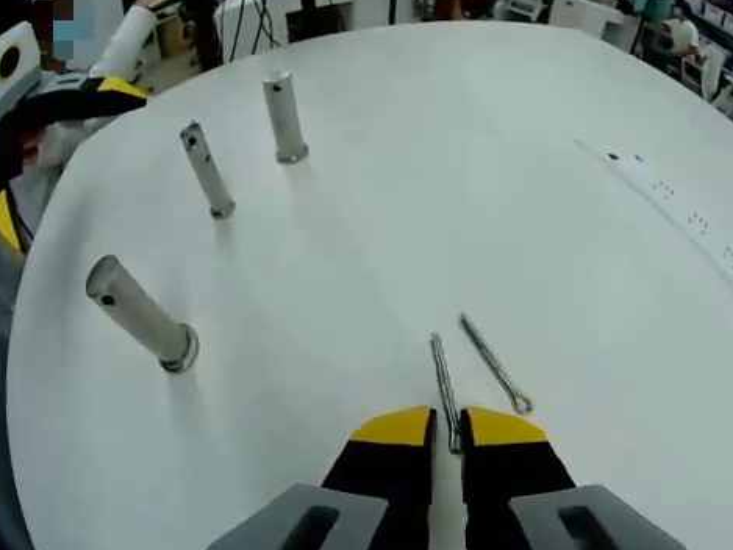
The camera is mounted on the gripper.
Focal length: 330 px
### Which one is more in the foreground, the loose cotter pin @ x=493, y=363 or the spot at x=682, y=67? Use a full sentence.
Checking the loose cotter pin @ x=493, y=363 against the spot at x=682, y=67, the one with less depth is the loose cotter pin @ x=493, y=363.

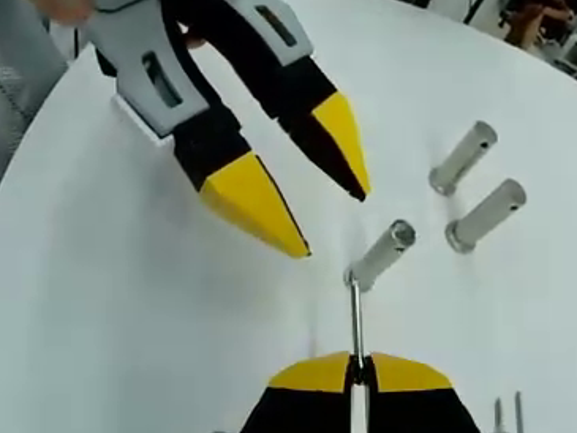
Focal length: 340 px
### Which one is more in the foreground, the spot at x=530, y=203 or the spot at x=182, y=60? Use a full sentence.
Checking the spot at x=530, y=203 against the spot at x=182, y=60, the one with less depth is the spot at x=182, y=60.

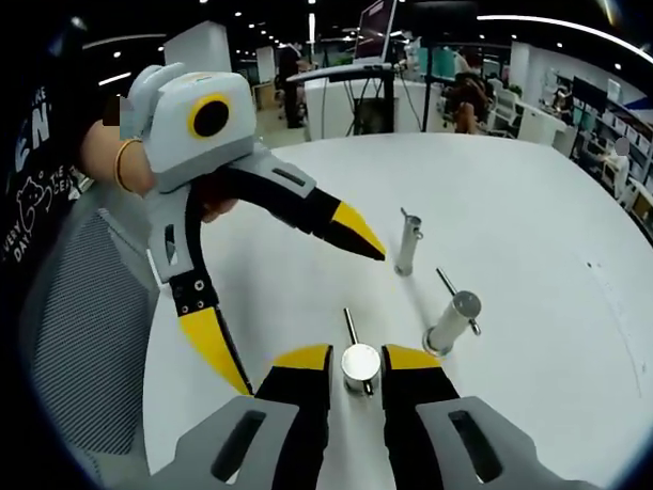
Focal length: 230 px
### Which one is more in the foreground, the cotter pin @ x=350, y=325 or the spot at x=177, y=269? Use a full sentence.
Checking the cotter pin @ x=350, y=325 against the spot at x=177, y=269, the one with less depth is the spot at x=177, y=269.

